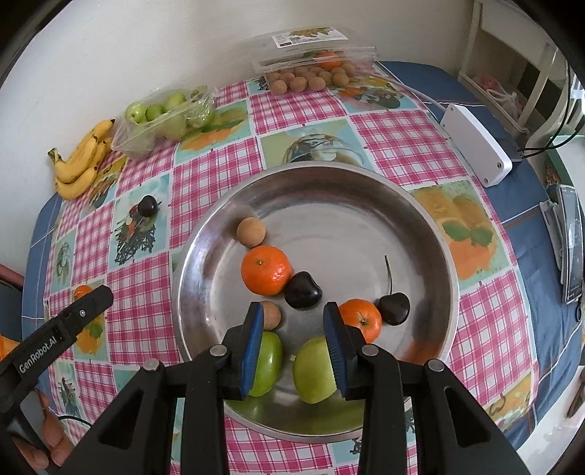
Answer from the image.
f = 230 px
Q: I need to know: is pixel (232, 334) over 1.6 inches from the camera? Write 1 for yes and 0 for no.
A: 1
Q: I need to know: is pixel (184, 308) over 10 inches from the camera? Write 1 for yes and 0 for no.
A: 0
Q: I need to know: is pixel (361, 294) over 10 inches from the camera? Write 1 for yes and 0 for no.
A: 0
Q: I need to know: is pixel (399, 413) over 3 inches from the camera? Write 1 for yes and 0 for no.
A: 0
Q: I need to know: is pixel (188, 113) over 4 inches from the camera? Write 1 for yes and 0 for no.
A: 1
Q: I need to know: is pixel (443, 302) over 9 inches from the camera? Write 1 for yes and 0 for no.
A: 0
